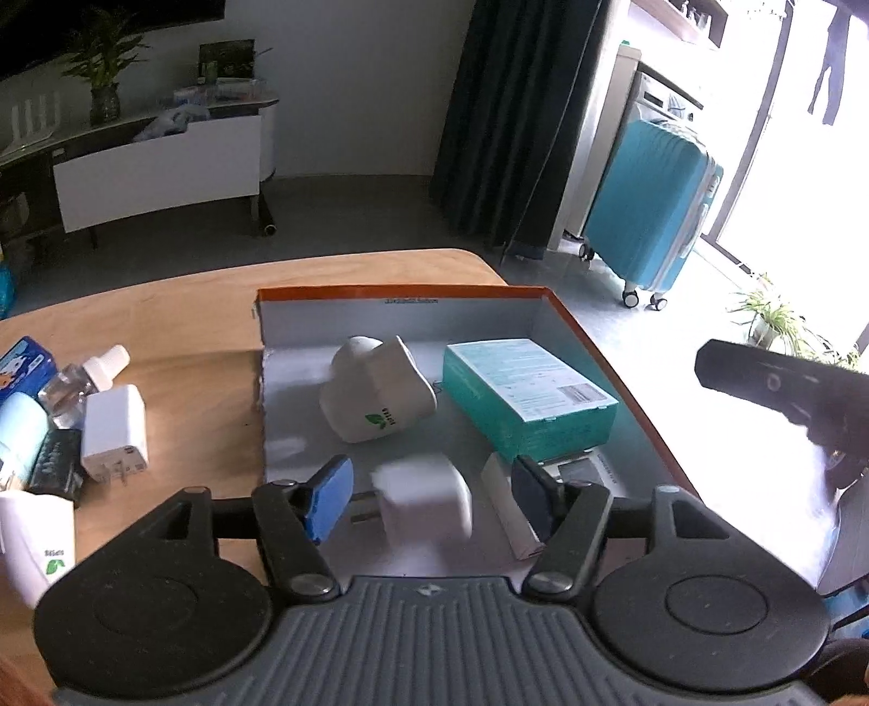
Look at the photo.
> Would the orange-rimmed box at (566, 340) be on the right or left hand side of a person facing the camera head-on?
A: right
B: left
B
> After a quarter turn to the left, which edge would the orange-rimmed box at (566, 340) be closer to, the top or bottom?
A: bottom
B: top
B
